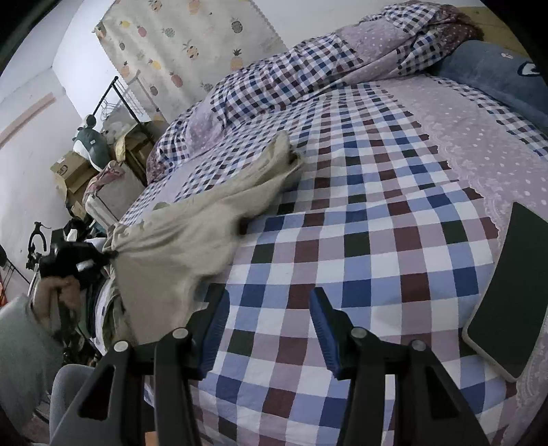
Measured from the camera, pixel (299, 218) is 24.8 cm away.
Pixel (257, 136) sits 61.1 cm from the camera.
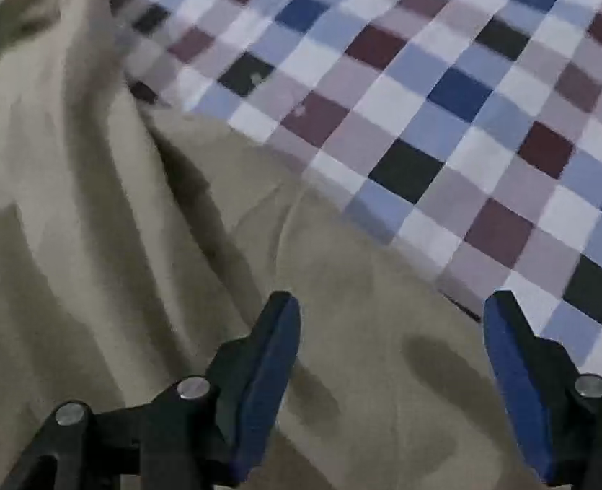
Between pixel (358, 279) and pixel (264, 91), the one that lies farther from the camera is pixel (264, 91).
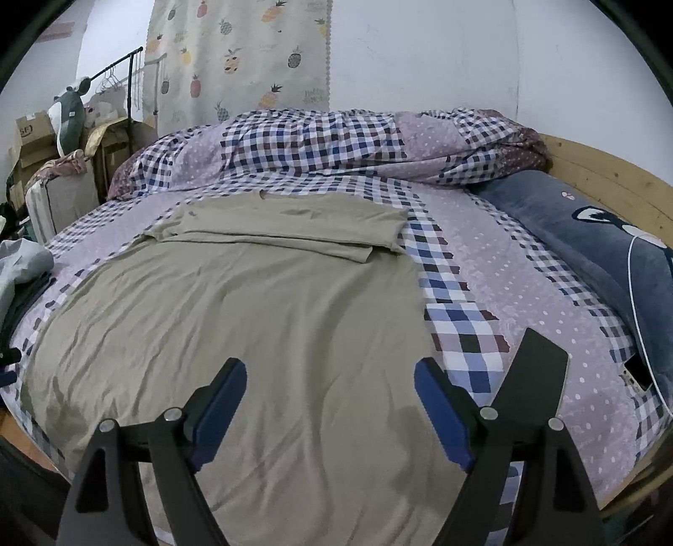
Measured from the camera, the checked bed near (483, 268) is 41.2 cm away.
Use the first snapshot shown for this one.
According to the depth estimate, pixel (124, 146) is 119.8 cm from the camera.
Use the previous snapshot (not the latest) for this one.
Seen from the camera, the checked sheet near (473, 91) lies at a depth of 19.0 cm.
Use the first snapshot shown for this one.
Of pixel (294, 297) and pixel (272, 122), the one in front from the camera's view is pixel (294, 297).
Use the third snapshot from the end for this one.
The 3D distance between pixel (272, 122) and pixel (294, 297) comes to 64.5 cm.
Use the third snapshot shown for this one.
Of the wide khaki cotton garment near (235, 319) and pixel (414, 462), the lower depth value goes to pixel (414, 462).
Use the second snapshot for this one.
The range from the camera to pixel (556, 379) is 7.6 cm.
